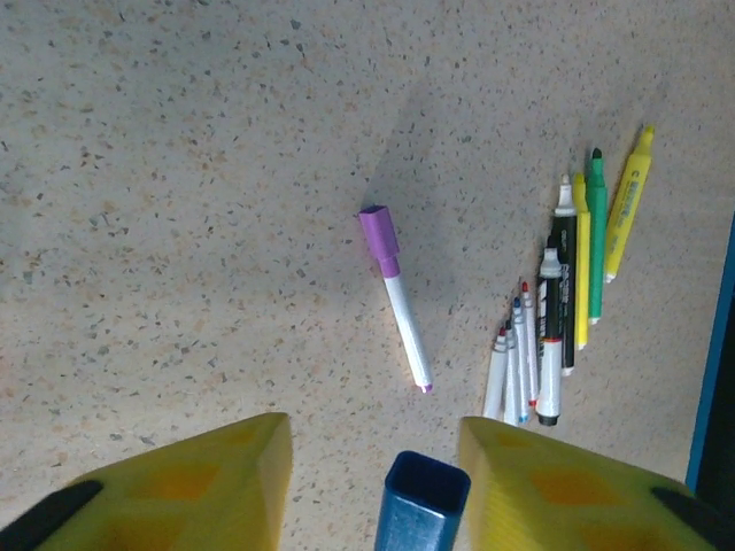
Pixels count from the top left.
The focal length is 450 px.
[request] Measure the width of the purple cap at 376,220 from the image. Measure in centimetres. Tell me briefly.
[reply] Something like 1.4cm.
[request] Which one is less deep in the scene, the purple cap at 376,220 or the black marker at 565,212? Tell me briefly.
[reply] The purple cap, it seems.
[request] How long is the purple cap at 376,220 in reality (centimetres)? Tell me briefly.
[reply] My estimate is 3.6cm.
